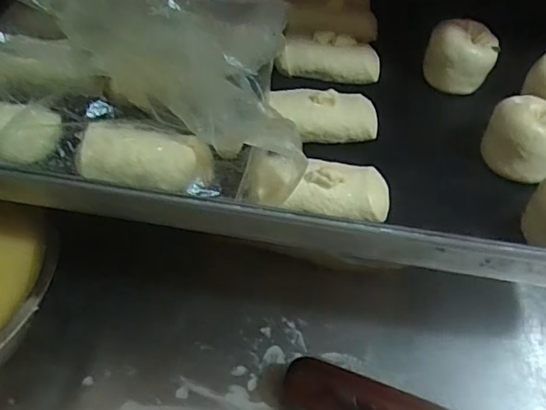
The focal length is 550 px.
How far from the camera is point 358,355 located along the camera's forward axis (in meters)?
0.426

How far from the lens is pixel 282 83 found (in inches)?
19.96

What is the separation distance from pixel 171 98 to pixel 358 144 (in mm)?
153

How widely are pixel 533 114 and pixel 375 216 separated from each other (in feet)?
0.494

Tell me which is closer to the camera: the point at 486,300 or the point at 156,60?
the point at 156,60

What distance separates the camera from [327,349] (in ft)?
1.412

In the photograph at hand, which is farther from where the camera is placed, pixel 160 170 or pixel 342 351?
pixel 342 351

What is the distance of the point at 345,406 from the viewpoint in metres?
0.363

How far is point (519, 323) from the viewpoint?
460mm

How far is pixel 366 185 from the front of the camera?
36.9cm

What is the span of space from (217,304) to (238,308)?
0.058 feet

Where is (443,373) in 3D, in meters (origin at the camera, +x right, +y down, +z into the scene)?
(0.132, 0.130, 0.423)

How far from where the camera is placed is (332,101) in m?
0.426

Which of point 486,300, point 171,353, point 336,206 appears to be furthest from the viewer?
point 486,300

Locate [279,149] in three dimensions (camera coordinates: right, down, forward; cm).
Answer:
(0.4, -3.4, 33.8)

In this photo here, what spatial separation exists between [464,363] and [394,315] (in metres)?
0.064

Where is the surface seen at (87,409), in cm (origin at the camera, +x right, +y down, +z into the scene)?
(-13.0, 14.3, 38.5)

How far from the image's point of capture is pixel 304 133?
1.404ft

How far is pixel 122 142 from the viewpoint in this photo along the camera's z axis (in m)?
0.371

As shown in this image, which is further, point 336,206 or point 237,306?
point 237,306

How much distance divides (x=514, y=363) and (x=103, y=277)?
0.328 meters

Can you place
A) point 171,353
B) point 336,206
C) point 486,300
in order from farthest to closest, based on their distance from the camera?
point 486,300, point 171,353, point 336,206

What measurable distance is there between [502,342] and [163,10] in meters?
0.365
